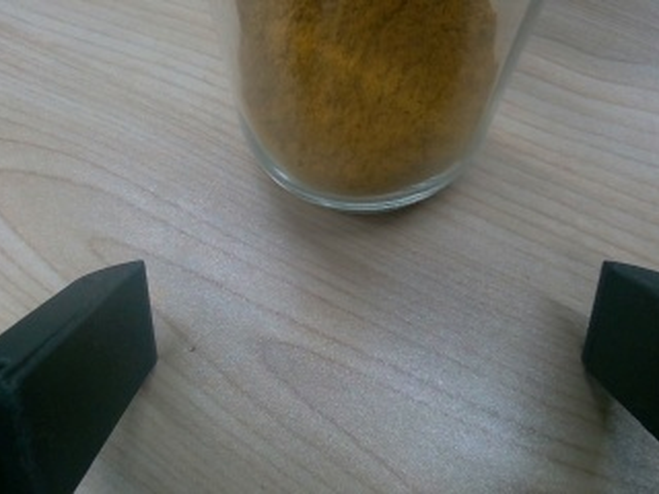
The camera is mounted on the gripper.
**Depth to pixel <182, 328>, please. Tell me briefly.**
Pixel <182, 328> lies at roughly 8.1 centimetres from the camera.

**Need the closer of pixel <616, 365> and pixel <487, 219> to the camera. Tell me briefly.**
Out of pixel <616, 365> and pixel <487, 219>, closest to the camera is pixel <616, 365>.

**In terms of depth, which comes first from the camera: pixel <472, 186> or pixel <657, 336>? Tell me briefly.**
Of pixel <472, 186> and pixel <657, 336>, the lower depth value goes to pixel <657, 336>.

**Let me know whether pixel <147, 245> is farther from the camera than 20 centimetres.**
No

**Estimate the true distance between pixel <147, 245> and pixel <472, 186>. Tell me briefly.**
The estimated distance from pixel <472, 186> to pixel <147, 245> is 6.8 centimetres.

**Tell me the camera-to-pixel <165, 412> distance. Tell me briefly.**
Pixel <165, 412> appears at a camera distance of 7.4 centimetres.

